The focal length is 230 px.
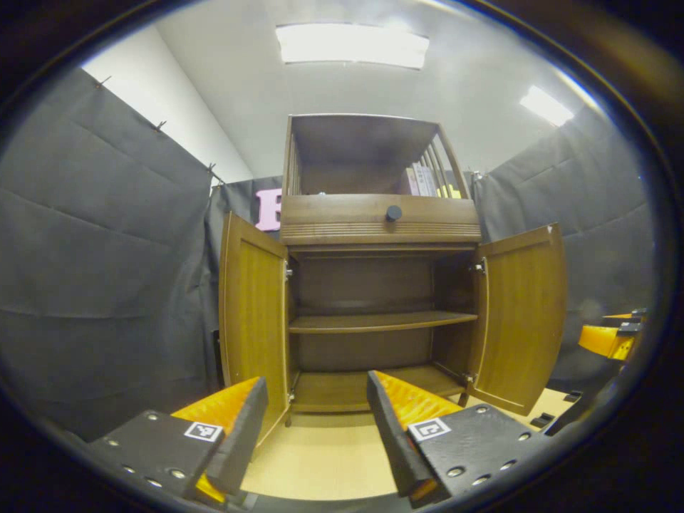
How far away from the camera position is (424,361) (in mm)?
882

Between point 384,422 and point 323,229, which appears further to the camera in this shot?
point 323,229

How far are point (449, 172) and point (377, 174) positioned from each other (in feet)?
1.056

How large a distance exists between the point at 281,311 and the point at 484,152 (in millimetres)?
1842

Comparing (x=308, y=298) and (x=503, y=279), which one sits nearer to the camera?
(x=503, y=279)

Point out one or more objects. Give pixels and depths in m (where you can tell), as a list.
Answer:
- brown wooden shoe cabinet (380, 220): 0.563 m
- light wooden floor (317, 456)
- inner shelf (381, 321)

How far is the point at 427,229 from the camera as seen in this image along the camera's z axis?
54.5cm

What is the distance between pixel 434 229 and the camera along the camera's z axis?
543 millimetres

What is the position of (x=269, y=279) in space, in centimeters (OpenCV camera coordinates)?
(-15.8, 5.8, 47.9)

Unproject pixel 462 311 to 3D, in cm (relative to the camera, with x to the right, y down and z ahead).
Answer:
(43.7, 21.4, 71.7)

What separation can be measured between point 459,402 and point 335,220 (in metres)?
0.752

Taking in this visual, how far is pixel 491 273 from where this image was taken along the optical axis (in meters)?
0.528

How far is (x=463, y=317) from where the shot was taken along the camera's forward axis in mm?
588

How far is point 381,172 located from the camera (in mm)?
958

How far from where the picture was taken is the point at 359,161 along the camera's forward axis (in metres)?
0.958

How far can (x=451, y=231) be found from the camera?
1.761 ft

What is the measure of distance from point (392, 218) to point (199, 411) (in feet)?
1.789

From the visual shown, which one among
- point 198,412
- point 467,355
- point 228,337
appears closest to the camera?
point 198,412
